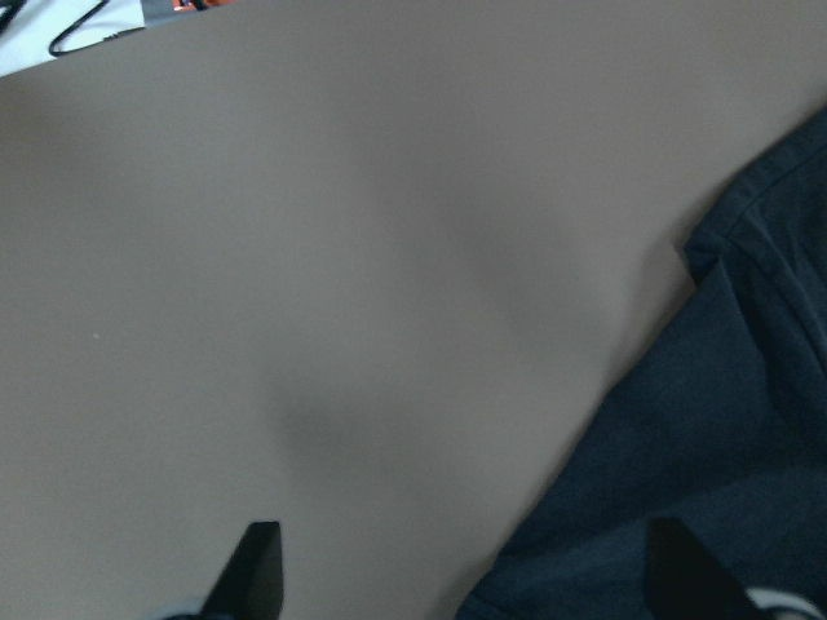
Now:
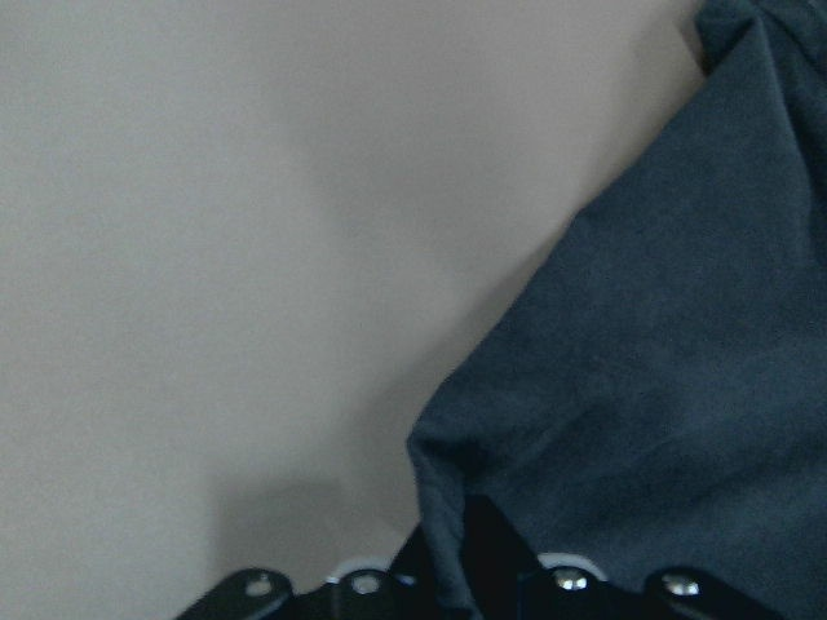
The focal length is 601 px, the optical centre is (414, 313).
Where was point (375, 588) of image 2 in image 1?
out of view
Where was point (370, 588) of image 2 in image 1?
out of view
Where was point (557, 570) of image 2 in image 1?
on the gripper
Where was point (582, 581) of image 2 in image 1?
out of view
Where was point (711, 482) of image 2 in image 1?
hidden
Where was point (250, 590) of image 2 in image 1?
out of view
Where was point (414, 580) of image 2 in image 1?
out of view
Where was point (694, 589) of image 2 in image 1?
out of view
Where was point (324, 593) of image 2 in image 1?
on the gripper
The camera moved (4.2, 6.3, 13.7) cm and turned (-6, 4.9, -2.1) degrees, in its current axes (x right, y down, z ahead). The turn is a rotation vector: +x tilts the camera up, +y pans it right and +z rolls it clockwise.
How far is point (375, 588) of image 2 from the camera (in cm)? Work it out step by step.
In image 1: out of view, so can't triangulate
Estimated depth ≈ 10.3 cm
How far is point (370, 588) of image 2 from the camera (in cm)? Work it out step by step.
In image 1: out of view, so can't triangulate
Estimated depth ≈ 10.3 cm
